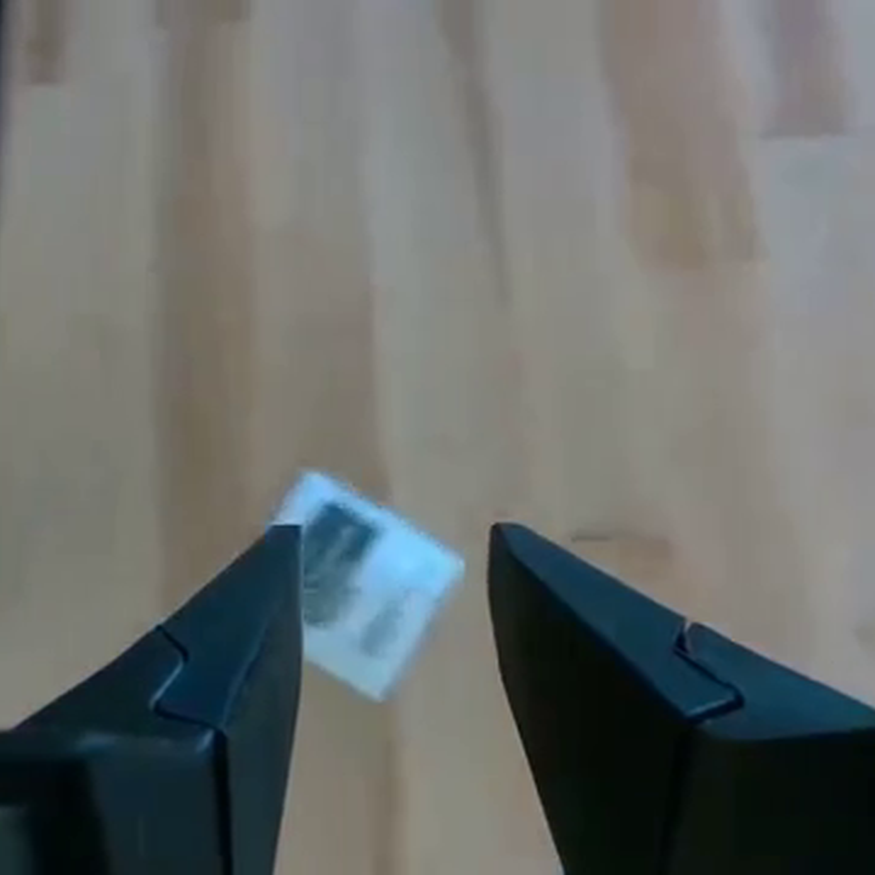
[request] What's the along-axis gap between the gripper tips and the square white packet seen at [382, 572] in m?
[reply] 0.120 metres
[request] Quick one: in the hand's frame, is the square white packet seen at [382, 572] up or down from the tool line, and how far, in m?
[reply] down by 0.071 metres
